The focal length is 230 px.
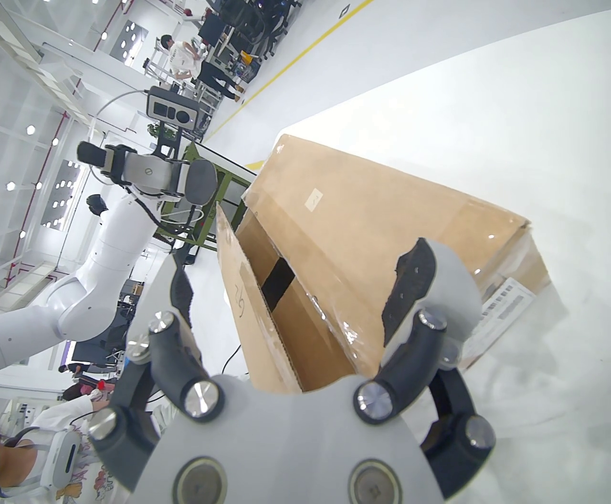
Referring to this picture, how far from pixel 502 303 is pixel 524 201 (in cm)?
14.7

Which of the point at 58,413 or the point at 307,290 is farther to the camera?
the point at 58,413

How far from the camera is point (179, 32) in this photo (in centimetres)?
484.9

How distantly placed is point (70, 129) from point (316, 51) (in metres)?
6.342

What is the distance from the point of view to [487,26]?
3.011 feet

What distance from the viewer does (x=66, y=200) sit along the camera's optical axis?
508.8 cm

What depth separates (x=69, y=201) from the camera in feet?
16.764

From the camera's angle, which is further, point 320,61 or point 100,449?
point 320,61

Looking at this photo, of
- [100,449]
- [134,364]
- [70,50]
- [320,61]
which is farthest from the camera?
[70,50]

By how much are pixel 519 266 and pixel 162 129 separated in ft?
1.380

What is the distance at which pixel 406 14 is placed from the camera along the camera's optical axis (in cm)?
137.7

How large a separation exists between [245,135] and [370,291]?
3.584 m

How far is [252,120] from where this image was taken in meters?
3.219

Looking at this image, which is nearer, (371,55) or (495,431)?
(495,431)

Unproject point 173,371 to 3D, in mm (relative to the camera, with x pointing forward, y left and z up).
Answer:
(63, 34, -37)

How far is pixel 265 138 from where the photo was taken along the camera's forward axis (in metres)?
2.642

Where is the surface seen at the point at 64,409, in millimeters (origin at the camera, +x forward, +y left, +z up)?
(700, 788, -582)

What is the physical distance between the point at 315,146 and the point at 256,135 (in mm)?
2993

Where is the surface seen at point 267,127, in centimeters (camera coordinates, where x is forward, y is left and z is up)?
(270.7, 31.6, 136.5)

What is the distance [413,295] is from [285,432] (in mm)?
61

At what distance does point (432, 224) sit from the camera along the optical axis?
127mm

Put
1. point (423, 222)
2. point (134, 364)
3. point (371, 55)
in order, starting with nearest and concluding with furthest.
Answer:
point (134, 364)
point (423, 222)
point (371, 55)

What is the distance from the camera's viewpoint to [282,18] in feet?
11.112
